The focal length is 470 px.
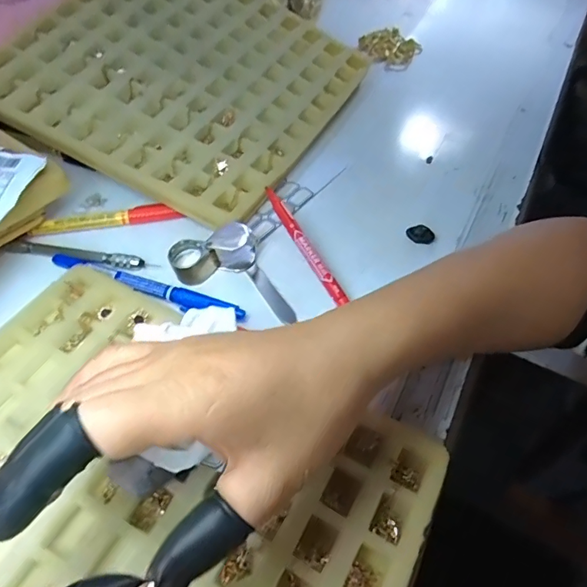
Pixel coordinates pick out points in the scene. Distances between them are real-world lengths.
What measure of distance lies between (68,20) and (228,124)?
175 millimetres

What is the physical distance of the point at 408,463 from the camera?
0.787 feet

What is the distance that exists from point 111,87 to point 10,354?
0.753 ft

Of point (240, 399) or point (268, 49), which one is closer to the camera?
point (240, 399)

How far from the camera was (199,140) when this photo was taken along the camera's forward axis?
0.371m

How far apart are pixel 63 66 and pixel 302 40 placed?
0.219 metres

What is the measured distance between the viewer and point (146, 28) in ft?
1.364

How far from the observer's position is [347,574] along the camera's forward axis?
0.676 feet

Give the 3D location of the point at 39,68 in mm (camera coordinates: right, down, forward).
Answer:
(-208, -184, 379)

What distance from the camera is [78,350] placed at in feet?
0.895

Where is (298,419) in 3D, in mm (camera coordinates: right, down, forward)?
(2, 45, 167)

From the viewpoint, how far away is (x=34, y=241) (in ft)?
1.086

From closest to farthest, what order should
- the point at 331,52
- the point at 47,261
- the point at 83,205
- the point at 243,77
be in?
1. the point at 47,261
2. the point at 83,205
3. the point at 243,77
4. the point at 331,52

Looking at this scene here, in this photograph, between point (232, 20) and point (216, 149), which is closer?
point (216, 149)

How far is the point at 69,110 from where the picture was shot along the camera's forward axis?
14.43 inches

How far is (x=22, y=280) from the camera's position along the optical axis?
1.044ft

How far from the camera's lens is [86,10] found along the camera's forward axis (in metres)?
0.412

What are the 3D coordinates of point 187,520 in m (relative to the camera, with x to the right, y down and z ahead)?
(-0.037, 0.080, 0.167)

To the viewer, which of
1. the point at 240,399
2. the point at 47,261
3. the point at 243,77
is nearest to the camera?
the point at 240,399

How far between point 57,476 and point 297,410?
77 millimetres

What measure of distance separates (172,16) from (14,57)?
141 millimetres

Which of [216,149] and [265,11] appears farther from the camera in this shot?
[265,11]

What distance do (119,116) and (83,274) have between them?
0.463 feet
